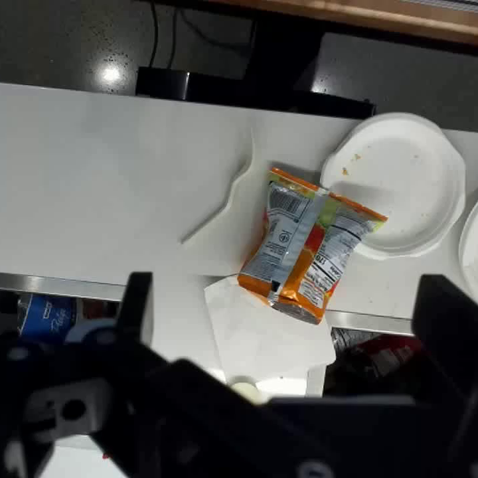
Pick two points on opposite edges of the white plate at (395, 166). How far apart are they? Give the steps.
Physical size ≈ 14.7 cm
Opposite edges: (366, 121), (431, 248)
Apparent size = sqrt((431 - 366)^2 + (248 - 121)^2) = 143 px
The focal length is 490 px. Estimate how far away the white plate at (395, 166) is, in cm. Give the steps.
Distance from the camera = focal length * physical size / apparent size = 490 * 14.7 / 143 = 50.4 cm
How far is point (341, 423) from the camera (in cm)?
9.0
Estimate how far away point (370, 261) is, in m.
0.518
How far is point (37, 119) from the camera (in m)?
0.518
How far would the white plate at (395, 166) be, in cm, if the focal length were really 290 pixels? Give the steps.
Distance from the camera = focal length * physical size / apparent size = 290 * 14.7 / 143 = 29.8 cm
